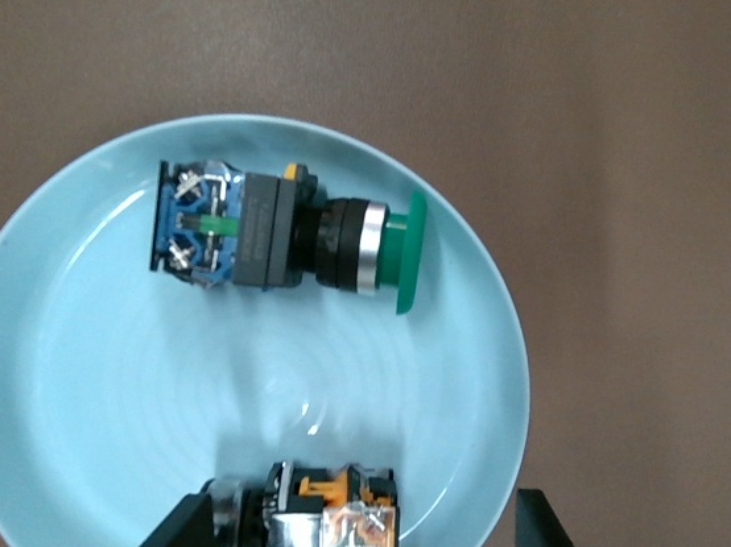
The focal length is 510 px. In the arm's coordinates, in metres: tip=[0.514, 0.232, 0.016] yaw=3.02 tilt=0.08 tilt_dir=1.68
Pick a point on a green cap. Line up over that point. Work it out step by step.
Green cap: at (412, 253)
Going straight down, the gripper lands at: (369, 485)
Gap right in the image ≈ 0.015 m
Gap up in the image ≈ 0.079 m
Image right, in the arm's axes = (cos(yaw), sin(yaw)) = (cos(3.02), sin(3.02)) = (-0.993, 0.121)
Image up, in the arm's axes = (-sin(yaw), cos(yaw)) = (-0.121, -0.993)
Move = gap right * image right + gap up * image up = 0.015 * (-0.993, 0.121) + 0.079 * (-0.121, -0.993) = (-0.024, -0.077) m
Goal = tip + move = (0.514, 0.232) + (-0.024, -0.077) = (0.490, 0.155) m
Distance to move = sqrt((-0.024)^2 + (-0.077)^2) = 0.081 m
Lined up already (within 0.02 m)? 0.081 >= 0.02, so no
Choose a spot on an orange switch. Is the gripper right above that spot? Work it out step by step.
Orange switch: at (333, 533)
Going straight down, the gripper lands at: (369, 485)
Gap right in the image ≈ -0.012 m
Gap up in the image ≈ -0.011 m
Image right, in the arm's axes = (cos(yaw), sin(yaw)) = (cos(3.02), sin(3.02)) = (-0.993, 0.121)
Image up, in the arm's axes = (-sin(yaw), cos(yaw)) = (-0.121, -0.993)
Move = gap right * image right + gap up * image up = -0.012 * (-0.993, 0.121) + (-0.011) * (-0.121, -0.993) = (0.013, 0.009) m
Goal = tip + move = (0.514, 0.232) + (0.013, 0.009) = (0.527, 0.241) m
Distance to move = sqrt(0.013^2 + 0.009^2) = 0.016 m
Lined up (within 0.02 m)? 0.016 < 0.02, so yes
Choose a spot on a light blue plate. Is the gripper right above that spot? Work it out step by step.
Light blue plate: at (94, 423)
Going straight down, the gripper lands at: (369, 485)
Gap right in the image ≈ -0.098 m
Gap up in the image ≈ 0.020 m
Image right, in the arm's axes = (cos(yaw), sin(yaw)) = (cos(3.02), sin(3.02)) = (-0.993, 0.121)
Image up, in the arm's axes = (-sin(yaw), cos(yaw)) = (-0.121, -0.993)
Move = gap right * image right + gap up * image up = -0.098 * (-0.993, 0.121) + 0.020 * (-0.121, -0.993) = (0.095, -0.032) m
Goal = tip + move = (0.514, 0.232) + (0.095, -0.032) = (0.609, 0.200) m
Distance to move = sqrt(0.095^2 + (-0.032)^2) = 0.100 m
Lined up (within 0.02 m)? 0.100 >= 0.02, so no
